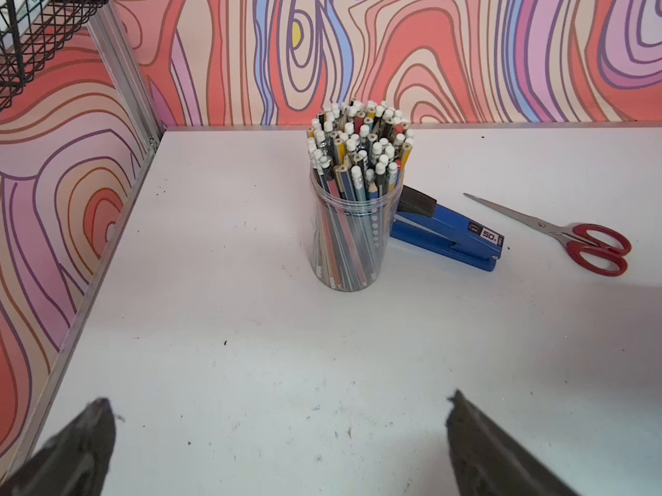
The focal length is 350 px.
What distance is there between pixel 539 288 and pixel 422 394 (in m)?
0.18

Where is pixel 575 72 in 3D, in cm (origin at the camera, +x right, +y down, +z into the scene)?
(34.9, -24.2, 55.3)

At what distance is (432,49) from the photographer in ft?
1.68

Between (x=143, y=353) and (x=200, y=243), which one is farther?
(x=200, y=243)

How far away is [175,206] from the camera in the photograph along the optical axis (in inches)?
18.58

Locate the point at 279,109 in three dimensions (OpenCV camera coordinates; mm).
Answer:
(-90, -223, 572)

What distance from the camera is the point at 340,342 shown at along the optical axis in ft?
1.26

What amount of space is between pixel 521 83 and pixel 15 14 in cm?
61.8

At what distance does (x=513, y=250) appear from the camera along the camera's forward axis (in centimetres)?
46.0

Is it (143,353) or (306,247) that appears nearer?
(143,353)

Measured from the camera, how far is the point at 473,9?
47.4 centimetres

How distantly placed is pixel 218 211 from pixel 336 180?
25.2 cm

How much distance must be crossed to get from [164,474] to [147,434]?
3.8 centimetres

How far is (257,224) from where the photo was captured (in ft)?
1.52

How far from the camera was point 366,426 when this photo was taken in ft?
1.13

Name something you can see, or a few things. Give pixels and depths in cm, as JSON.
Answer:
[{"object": "blue stapler", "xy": [448, 234], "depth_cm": 42.6}]

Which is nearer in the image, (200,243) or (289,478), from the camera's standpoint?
(289,478)

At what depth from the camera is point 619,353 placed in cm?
39.9
